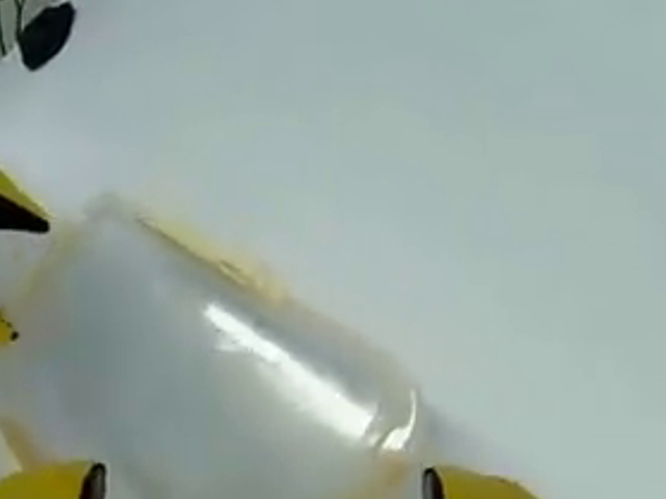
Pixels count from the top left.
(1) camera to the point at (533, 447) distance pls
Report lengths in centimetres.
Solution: Around 18.3 centimetres.
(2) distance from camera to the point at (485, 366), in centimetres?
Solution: Around 20.5 centimetres.
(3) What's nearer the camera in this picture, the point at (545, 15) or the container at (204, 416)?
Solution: The container at (204, 416).
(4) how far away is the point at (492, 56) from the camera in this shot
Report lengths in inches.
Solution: Around 11.0 inches.
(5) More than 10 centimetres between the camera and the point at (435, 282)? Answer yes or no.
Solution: Yes.
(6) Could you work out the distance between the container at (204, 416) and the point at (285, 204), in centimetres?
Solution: Around 12.0 centimetres.
